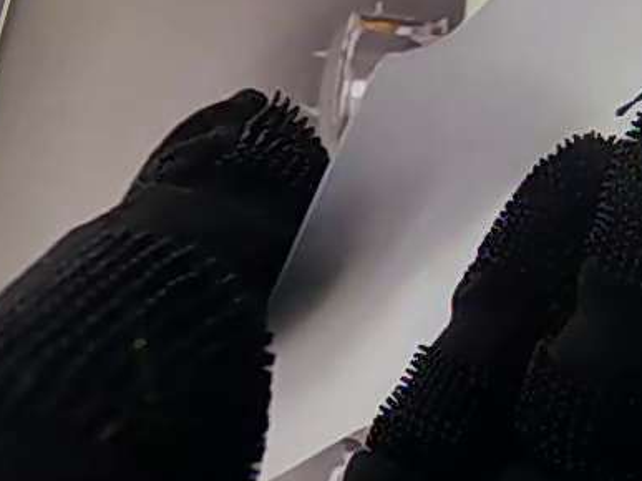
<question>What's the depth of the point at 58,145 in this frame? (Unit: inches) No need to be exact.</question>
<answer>25 inches</answer>
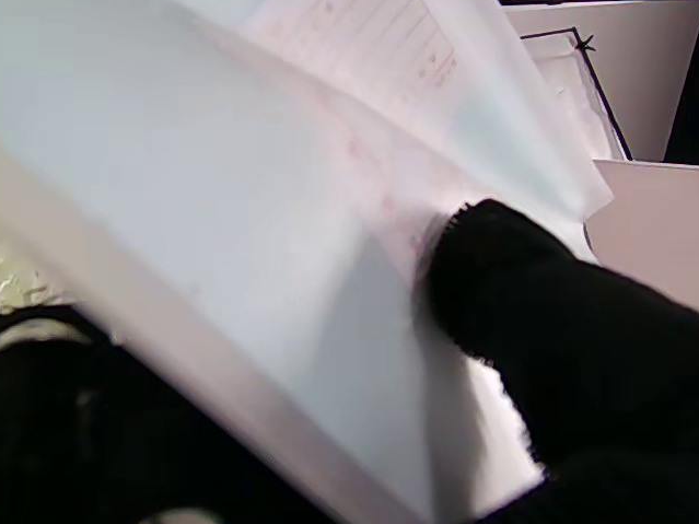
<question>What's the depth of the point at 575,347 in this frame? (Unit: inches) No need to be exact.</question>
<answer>3 inches</answer>
